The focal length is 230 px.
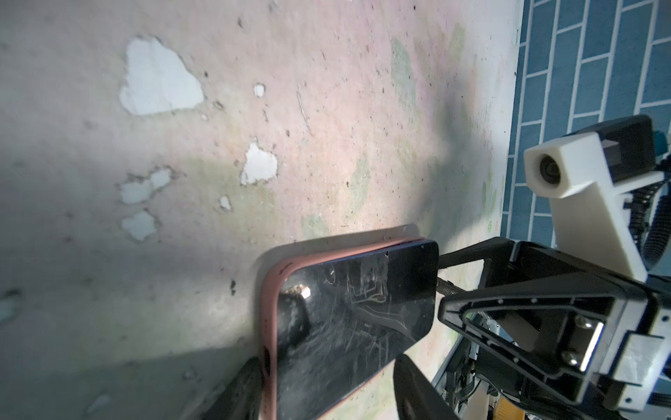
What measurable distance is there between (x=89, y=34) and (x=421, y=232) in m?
0.212

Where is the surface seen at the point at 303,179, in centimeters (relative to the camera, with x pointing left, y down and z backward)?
(1.0, -2.1, -10.5)

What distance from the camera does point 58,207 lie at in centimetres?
5.4

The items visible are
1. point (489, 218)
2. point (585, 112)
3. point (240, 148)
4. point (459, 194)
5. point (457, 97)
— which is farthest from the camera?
point (585, 112)

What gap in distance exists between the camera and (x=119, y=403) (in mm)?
65

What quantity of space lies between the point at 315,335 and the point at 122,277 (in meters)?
0.070

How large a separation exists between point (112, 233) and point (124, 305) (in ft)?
0.061

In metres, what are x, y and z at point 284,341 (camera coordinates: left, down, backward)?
(0.016, 0.040, -0.091)

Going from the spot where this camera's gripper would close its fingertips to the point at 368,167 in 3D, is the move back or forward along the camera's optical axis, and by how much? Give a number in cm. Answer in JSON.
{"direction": "forward", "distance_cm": 4.5}

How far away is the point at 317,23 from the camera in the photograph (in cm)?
10.2

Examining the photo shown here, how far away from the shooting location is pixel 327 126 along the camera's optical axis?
112 mm

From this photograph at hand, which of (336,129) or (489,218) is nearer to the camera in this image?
(336,129)

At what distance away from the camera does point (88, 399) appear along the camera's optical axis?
0.060 m

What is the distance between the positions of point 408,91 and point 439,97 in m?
0.059

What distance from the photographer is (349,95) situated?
12.1 centimetres

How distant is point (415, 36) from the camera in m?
0.165

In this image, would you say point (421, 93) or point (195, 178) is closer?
point (195, 178)

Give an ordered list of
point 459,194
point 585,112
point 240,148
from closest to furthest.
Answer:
point 240,148, point 459,194, point 585,112

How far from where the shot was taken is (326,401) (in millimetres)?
111

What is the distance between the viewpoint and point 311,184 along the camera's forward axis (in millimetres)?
108

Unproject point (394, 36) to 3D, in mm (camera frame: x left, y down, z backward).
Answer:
(-42, -111, -145)

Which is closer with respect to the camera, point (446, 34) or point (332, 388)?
point (332, 388)

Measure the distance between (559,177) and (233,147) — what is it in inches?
6.65

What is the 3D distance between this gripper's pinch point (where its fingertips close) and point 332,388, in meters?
0.027

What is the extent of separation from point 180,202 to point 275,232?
3.6 centimetres

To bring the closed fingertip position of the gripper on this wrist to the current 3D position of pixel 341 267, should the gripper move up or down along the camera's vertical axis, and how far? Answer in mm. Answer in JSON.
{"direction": "up", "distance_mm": 34}

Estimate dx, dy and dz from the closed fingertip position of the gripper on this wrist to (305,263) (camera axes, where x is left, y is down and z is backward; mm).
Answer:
(8, -38, -3)
